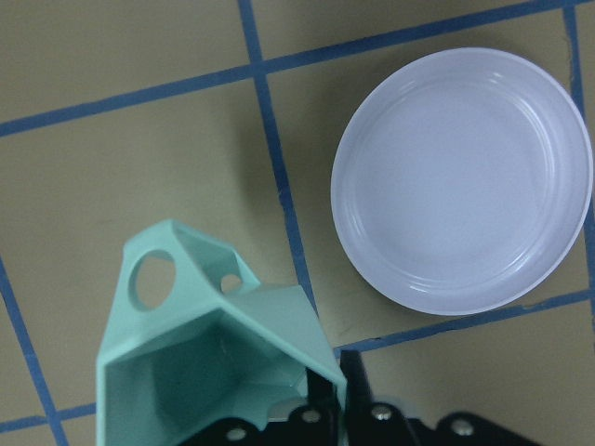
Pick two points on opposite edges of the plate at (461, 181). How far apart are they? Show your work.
True size ~ 20.0 cm
Edges: (462, 48), (462, 314)
Size in the image = 314 - 48 = 266 px
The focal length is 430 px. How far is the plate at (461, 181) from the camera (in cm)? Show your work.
Distance = focal length * true size / size in the image = 430 * 20.0 / 266 = 32.3 cm
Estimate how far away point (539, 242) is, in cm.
34.7
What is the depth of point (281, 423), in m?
0.116
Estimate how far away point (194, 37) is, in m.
0.320
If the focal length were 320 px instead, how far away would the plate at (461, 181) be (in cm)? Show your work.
Distance = focal length * true size / size in the image = 320 * 20.0 / 266 = 24.1 cm
